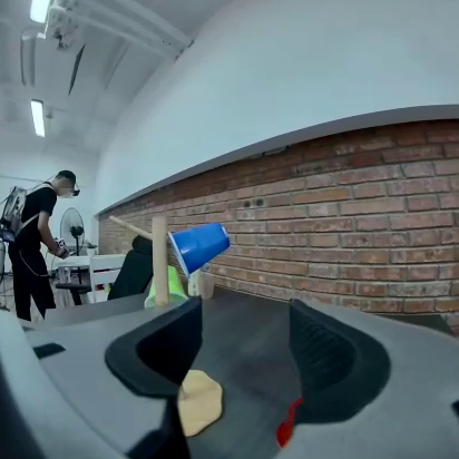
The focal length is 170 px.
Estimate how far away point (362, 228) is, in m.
0.521
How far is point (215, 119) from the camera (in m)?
0.816
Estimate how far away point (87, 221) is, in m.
3.326
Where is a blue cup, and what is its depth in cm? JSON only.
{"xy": [197, 245], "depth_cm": 22.3}
